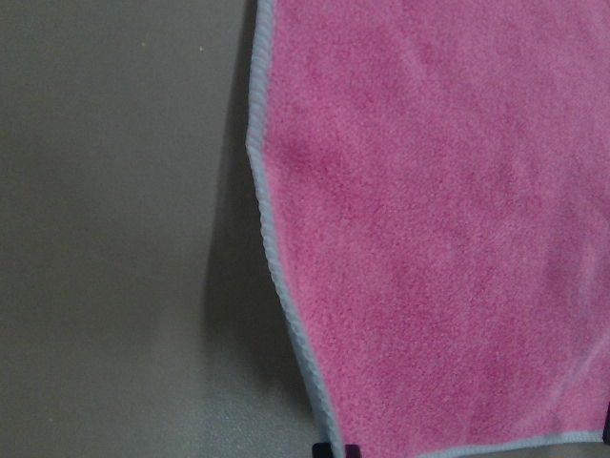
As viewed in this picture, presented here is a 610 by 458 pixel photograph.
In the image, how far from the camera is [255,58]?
163 mm

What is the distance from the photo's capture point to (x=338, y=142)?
6.71 inches

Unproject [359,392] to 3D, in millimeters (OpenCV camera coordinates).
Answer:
(22, 65, 177)

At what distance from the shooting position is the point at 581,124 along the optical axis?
8.83 inches

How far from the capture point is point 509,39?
0.202 m

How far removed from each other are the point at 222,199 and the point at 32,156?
0.205 ft

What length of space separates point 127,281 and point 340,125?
97 millimetres

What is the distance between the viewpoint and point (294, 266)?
0.552 ft

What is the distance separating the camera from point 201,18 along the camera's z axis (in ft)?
0.519

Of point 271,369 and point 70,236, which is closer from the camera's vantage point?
point 70,236

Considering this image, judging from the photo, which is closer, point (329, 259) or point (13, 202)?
point (13, 202)

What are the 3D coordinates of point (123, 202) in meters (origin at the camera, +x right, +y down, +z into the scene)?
(-0.063, -0.010, 0.153)

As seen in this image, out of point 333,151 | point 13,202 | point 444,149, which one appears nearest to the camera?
point 13,202

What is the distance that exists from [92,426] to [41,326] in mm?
39

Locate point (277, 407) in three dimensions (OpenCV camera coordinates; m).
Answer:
(-0.011, 0.070, 0.176)

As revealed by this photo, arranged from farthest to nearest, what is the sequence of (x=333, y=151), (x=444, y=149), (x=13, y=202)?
(x=444, y=149) → (x=333, y=151) → (x=13, y=202)

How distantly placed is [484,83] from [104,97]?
0.158 m

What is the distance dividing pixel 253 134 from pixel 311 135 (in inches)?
0.86

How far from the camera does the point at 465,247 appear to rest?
199 mm

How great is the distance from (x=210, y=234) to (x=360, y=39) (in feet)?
0.319

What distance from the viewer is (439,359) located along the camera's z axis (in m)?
0.193

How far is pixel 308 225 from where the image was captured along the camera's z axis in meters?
0.171
